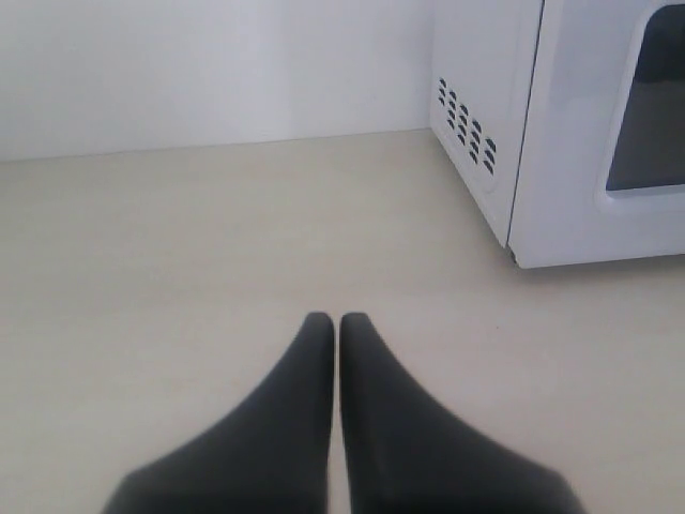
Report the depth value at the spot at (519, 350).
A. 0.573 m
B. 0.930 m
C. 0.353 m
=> C. 0.353 m
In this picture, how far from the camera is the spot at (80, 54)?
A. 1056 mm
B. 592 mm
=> B. 592 mm
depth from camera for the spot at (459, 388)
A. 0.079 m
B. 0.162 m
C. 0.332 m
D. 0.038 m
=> C. 0.332 m
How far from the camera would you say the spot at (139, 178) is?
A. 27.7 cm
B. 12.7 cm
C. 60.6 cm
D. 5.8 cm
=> C. 60.6 cm
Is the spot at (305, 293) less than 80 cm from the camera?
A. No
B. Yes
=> B. Yes
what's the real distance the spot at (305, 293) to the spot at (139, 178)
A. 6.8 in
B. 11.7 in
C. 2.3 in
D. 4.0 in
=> B. 11.7 in
